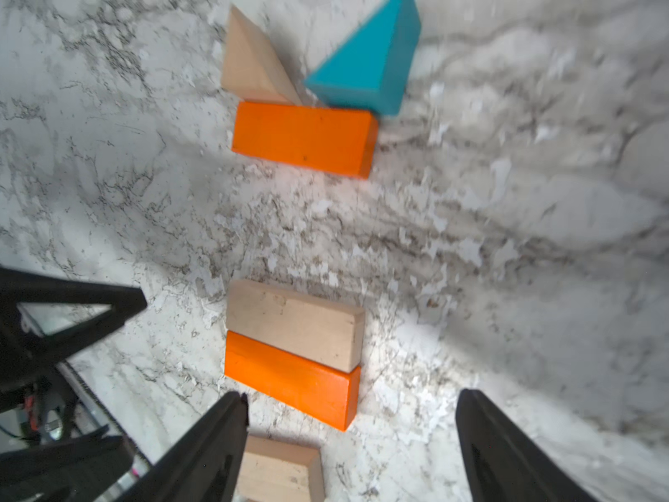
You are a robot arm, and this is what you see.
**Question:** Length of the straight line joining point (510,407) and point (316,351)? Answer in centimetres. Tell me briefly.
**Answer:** Straight-line distance, point (510,407) to point (316,351): 9.3 cm.

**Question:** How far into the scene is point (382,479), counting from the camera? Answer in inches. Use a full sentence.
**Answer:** The depth of point (382,479) is 6.0 in.

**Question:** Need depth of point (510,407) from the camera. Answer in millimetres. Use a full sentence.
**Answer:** In camera coordinates, point (510,407) has a depth of 121 mm.

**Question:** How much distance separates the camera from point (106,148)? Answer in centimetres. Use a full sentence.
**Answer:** In this image, the depth of point (106,148) is roughly 26.8 cm.

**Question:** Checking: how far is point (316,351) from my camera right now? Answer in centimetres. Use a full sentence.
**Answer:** Point (316,351) is at a depth of 15.1 cm.

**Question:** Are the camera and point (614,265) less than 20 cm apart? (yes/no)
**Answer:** yes

